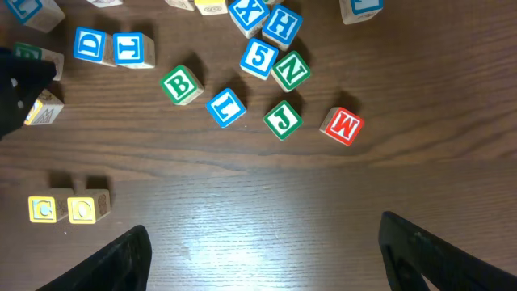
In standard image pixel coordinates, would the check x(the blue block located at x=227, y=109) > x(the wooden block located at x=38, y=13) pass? Yes.
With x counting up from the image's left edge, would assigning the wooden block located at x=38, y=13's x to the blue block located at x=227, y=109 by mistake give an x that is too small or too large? Too small.
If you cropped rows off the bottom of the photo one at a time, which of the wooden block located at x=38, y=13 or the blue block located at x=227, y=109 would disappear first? The blue block.
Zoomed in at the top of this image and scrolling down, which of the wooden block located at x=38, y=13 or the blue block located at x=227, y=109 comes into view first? The wooden block.
